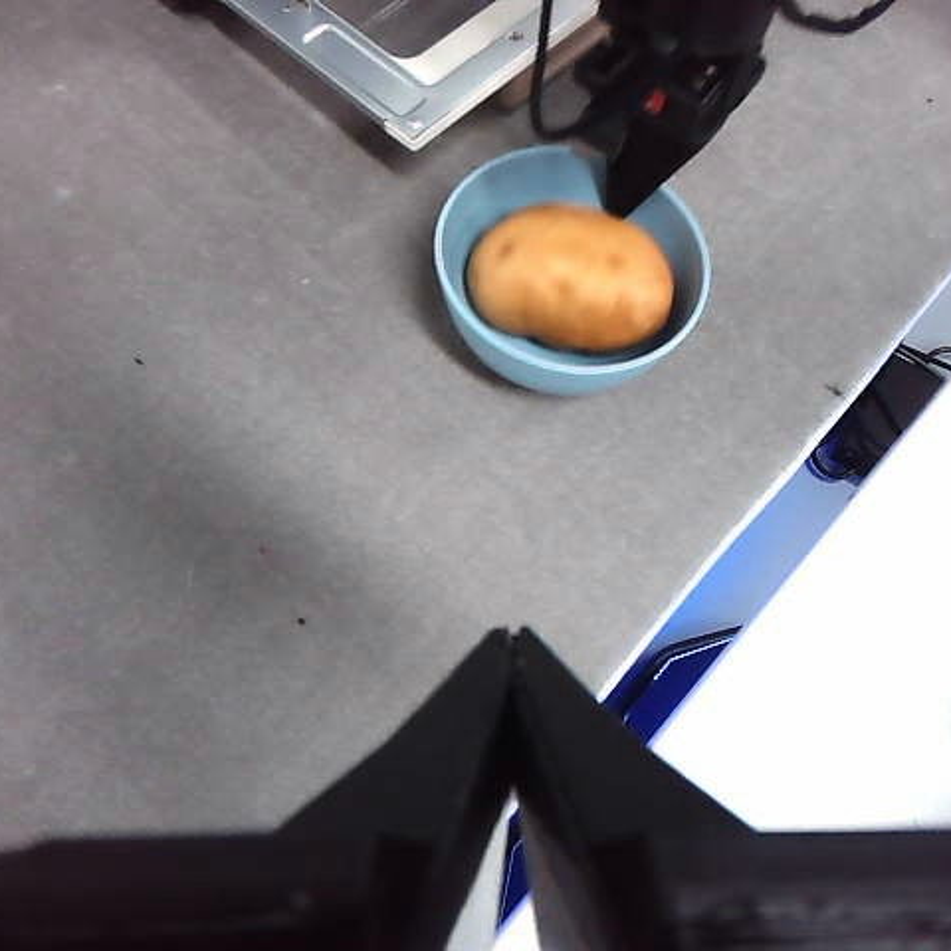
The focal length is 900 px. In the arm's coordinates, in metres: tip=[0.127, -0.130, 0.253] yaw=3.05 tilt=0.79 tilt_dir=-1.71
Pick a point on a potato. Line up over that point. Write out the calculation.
Potato: pixel (563, 276)
Spot straight below the gripper: (483, 821)
Error right in the picture ≈ 0.032 m
Error up in the picture ≈ 0.219 m
Picture right, in the arm's axes = (cos(yaw), sin(yaw)) = (cos(3.05), sin(3.05)) = (-0.996, 0.091)
Picture up, in the arm's axes = (-sin(yaw), cos(yaw)) = (-0.091, -0.996)
Move = error right × picture right + error up × picture up = 0.032 × (-0.996, 0.091) + 0.219 × (-0.091, -0.996) = (-0.052, -0.215) m
New position = tip + move = (0.127, -0.130) + (-0.052, -0.215) = (0.075, -0.345) m
Length of the move = √((-0.052)² + (-0.215)²) = 0.221 m
Lined up before the move (within 0.02 m)? 0.221 ≥ 0.02, so no
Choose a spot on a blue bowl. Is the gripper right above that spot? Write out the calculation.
Blue bowl: pixel (545, 173)
Spot straight below the gripper: (483, 821)
Error right in the picture ≈ 0.026 m
Error up in the picture ≈ 0.279 m
Picture right, in the arm's axes = (cos(yaw), sin(yaw)) = (cos(3.05), sin(3.05)) = (-0.996, 0.091)
Picture up, in the arm's axes = (-sin(yaw), cos(yaw)) = (-0.091, -0.996)
Move = error right × picture right + error up × picture up = 0.026 × (-0.996, 0.091) + 0.279 × (-0.091, -0.996) = (-0.051, -0.276) m
New position = tip + move = (0.127, -0.130) + (-0.051, -0.276) = (0.076, -0.406) m
Length of the move = √((-0.051)² + (-0.276)²) = 0.281 m
Lined up (within 0.02 m)? 0.281 ≥ 0.02, so no
